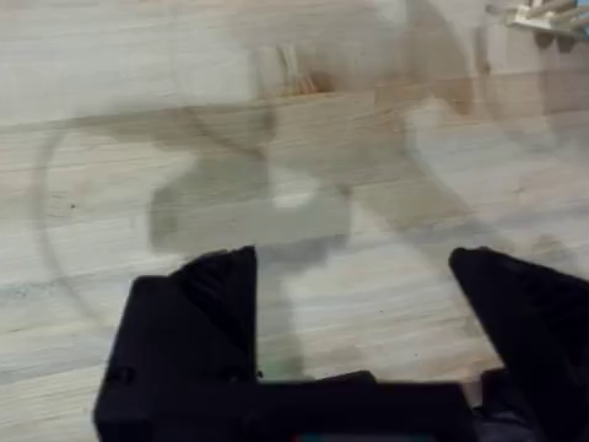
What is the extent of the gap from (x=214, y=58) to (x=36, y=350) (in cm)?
31.5

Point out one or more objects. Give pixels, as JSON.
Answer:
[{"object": "rack", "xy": [551, 15]}]

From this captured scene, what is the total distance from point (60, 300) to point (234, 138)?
0.220 m

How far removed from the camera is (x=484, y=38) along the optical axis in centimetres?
46.0

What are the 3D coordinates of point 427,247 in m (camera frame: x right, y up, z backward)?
(0.137, -0.028, -0.480)

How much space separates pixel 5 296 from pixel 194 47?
281mm

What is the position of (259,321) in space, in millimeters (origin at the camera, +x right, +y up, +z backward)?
(-35, -100, -445)

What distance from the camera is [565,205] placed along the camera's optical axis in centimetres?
51.4

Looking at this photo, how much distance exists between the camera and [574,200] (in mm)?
516

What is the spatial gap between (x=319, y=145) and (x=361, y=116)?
0.163 feet

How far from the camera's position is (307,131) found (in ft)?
1.407

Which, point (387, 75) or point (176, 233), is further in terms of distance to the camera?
point (387, 75)

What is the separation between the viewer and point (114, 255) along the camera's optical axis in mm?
401

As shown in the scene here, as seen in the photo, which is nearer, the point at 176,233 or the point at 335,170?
the point at 176,233

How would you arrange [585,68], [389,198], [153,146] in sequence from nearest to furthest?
[153,146] < [389,198] < [585,68]

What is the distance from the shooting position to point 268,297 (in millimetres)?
443

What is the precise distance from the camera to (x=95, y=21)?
1.206 ft

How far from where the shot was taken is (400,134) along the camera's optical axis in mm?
453
